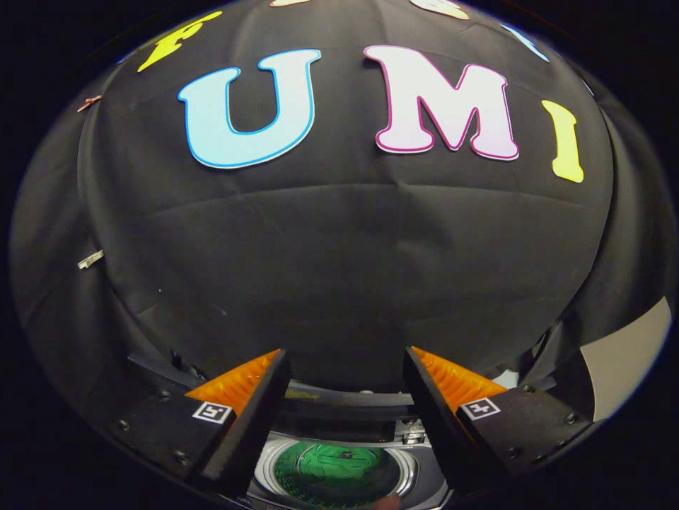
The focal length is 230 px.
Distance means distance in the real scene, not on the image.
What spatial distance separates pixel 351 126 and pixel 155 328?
39.82 inches

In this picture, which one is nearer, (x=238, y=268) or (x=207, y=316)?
(x=238, y=268)

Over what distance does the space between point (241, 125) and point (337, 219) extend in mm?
320

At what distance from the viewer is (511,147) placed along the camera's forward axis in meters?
0.378

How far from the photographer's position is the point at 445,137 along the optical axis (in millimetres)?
391

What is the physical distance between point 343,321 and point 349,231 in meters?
0.296

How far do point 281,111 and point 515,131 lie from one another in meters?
0.536

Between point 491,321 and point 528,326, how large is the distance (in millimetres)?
249

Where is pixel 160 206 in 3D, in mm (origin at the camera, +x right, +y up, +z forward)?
(-467, 151, 460)

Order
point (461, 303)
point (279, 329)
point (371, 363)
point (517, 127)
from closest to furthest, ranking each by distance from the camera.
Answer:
point (517, 127), point (461, 303), point (279, 329), point (371, 363)

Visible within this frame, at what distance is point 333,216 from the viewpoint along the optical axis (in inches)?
18.97

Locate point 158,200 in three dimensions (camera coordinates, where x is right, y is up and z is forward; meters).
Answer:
(-0.472, 0.168, 0.452)

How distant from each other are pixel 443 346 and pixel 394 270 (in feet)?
1.324

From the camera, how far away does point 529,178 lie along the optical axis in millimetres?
408

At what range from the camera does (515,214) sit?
1.504 ft

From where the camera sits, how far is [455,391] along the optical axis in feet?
0.284

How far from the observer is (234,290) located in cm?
57.9

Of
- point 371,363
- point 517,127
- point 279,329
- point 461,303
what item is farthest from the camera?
point 371,363

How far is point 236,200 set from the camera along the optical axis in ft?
1.522

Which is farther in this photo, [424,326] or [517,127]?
[424,326]

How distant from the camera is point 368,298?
578 mm

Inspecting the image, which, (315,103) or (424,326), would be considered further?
(424,326)

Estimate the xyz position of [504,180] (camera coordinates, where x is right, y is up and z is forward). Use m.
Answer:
(0.388, 0.210, 0.421)
